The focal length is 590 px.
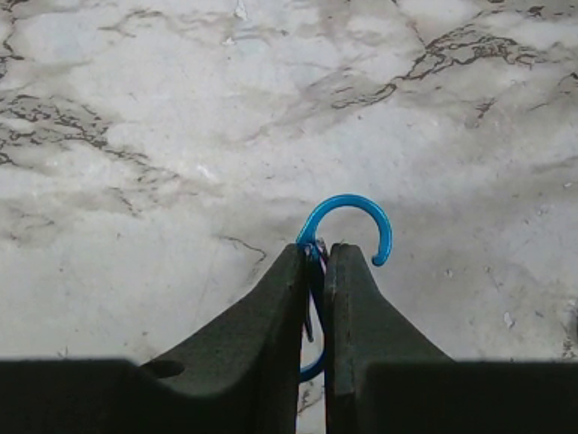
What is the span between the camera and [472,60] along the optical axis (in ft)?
0.59

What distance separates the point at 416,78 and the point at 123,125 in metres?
0.09

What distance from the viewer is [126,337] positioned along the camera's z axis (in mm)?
189

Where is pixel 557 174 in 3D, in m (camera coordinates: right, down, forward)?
(0.086, -0.013, 0.179)

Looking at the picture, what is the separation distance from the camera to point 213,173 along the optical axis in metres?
0.19

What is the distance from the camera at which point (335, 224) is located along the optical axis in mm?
184

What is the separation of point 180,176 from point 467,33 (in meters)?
0.10

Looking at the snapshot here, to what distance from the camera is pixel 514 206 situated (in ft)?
0.59

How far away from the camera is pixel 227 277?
0.612 feet

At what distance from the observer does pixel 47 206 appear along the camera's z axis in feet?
0.62

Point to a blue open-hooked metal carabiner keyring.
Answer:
(350,220)

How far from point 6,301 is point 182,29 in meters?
0.10

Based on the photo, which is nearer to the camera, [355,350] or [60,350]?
[355,350]

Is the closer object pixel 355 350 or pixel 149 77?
pixel 355 350

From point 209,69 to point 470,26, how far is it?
0.08 m

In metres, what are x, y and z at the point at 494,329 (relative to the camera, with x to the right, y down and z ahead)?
(0.065, 0.035, 0.182)

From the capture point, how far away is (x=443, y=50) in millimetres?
181

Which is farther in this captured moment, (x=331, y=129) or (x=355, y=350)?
(x=331, y=129)
